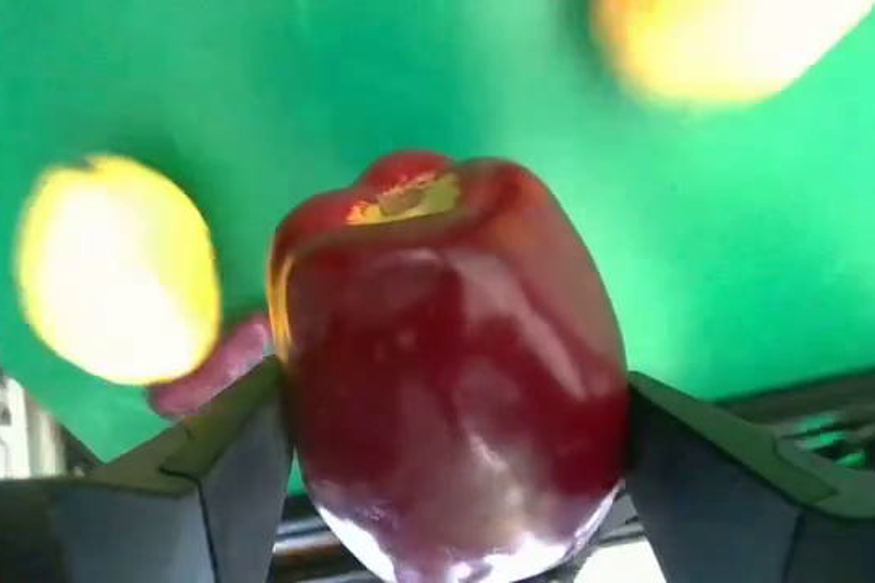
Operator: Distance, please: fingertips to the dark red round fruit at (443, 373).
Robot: 3.6 cm
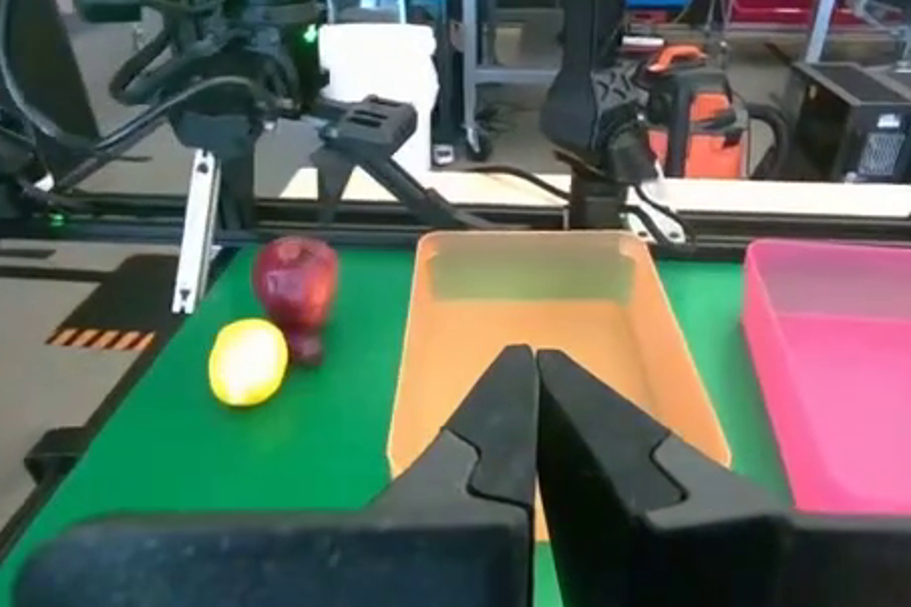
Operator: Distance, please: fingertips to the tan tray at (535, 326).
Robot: 43.7 cm
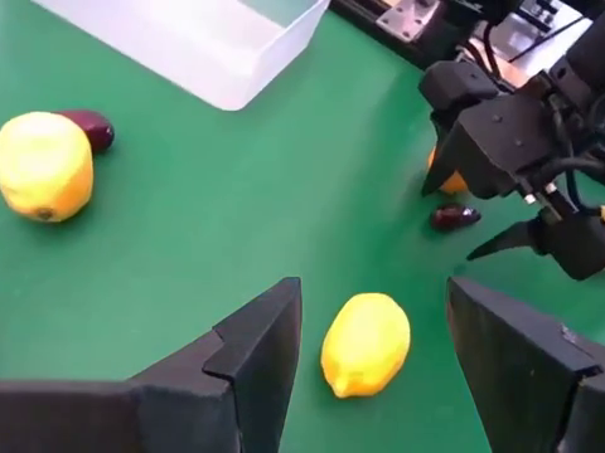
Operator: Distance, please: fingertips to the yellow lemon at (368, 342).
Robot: 13.3 cm
